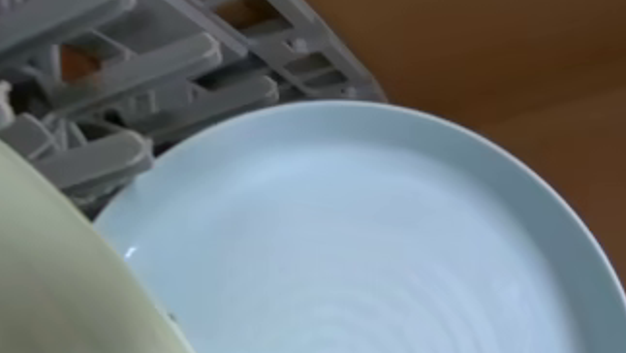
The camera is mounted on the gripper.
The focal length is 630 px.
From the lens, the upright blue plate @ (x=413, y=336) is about 21 centimetres away.
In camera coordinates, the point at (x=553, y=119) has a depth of 57 centimetres.
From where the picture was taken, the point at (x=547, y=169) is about 57 centimetres away.
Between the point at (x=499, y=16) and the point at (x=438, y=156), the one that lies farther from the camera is the point at (x=499, y=16).
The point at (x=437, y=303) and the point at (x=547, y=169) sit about 40 centimetres from each other.
